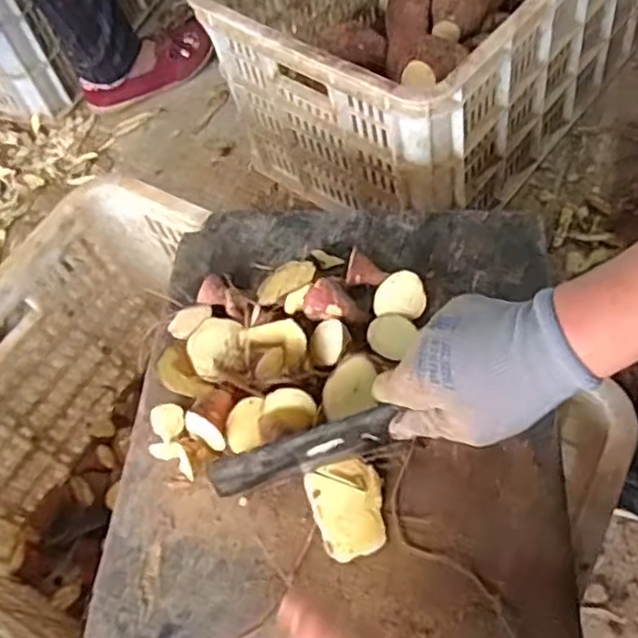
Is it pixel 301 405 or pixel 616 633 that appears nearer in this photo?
pixel 301 405

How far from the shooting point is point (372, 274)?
541 mm

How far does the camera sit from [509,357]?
377mm

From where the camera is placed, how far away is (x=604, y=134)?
88.8 cm

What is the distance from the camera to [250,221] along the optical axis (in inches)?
23.62

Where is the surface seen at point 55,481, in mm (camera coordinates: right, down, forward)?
(-277, 167, 805)

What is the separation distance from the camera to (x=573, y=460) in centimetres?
59.1

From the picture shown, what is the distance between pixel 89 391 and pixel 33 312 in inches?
5.56

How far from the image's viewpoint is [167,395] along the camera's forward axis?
0.517 metres

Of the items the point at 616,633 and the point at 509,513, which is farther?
the point at 616,633

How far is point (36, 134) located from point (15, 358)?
0.532 m

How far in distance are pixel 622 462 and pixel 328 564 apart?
0.672ft

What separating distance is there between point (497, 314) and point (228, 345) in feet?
0.681

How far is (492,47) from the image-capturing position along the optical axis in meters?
0.632

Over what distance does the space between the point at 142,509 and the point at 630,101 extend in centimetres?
82.3

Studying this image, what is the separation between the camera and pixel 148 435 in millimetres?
517

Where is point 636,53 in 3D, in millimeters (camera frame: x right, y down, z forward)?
(475, -397, 957)

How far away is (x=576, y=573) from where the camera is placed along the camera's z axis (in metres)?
0.444

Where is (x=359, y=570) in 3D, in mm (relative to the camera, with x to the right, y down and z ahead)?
(28, 154, 457)

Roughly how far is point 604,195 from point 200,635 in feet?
2.231
